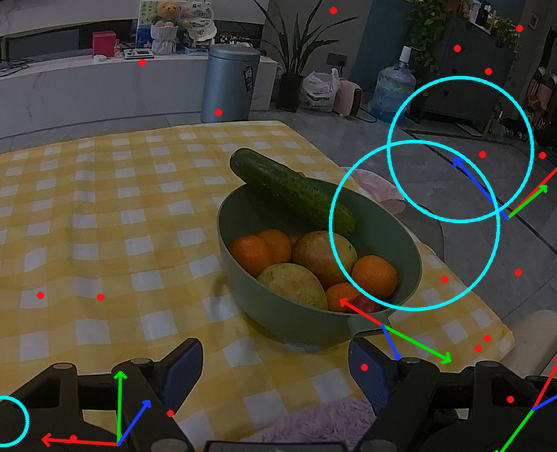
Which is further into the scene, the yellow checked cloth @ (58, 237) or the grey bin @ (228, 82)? That's the grey bin.
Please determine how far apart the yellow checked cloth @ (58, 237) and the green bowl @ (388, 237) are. It's about 37.3 cm.
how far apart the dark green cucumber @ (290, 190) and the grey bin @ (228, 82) 141.3 cm
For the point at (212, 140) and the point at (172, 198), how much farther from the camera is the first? 16.4 cm behind.
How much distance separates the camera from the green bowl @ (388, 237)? It's about 37.3 cm away.
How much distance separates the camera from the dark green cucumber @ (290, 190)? Close to 34.7 cm.
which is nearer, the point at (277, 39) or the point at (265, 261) Looks like the point at (265, 261).
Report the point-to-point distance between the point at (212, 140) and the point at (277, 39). approx 170.5 cm
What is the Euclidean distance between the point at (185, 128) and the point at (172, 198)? ~24.3 cm
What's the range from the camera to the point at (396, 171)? It's about 174.4 cm away.
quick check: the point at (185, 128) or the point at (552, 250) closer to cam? It's the point at (185, 128).
